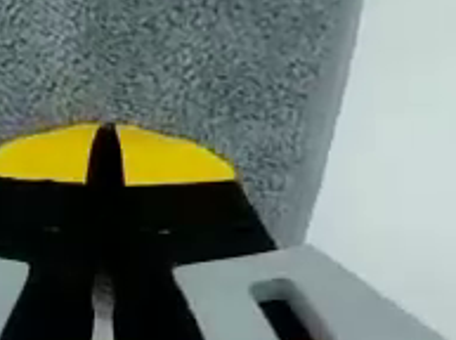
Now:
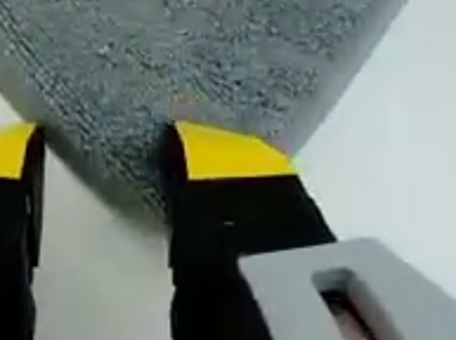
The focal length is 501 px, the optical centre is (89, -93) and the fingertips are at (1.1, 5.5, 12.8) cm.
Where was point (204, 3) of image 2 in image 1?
[154, 119]
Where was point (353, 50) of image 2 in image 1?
[324, 102]
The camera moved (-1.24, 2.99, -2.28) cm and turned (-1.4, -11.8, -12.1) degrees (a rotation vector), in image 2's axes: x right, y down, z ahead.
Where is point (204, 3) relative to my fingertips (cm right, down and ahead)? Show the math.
In image 1: (154, 119)
Lens distortion: too large to triangulate
Depth by eye ≈ 14.2 cm
Right of the camera ≈ 3.4 cm
Down from the camera ≈ 2.8 cm
From the fingertips = (right, down, depth) − fingertips = (3.4, 2.8, 14.2) − (1.1, 5.5, 12.8) = (2.3, -2.7, 1.4) cm
Between the fingers? no
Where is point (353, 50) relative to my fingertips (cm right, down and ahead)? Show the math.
In image 1: (324, 102)
Lens distortion: too large to triangulate
Depth by eye ≈ 13.6 cm
Right of the camera ≈ 8.2 cm
Down from the camera ≈ 4.5 cm
From the fingertips = (right, down, depth) − fingertips = (8.2, 4.5, 13.6) − (1.1, 5.5, 12.8) = (7.1, -1.0, 0.8) cm
Between the fingers? no
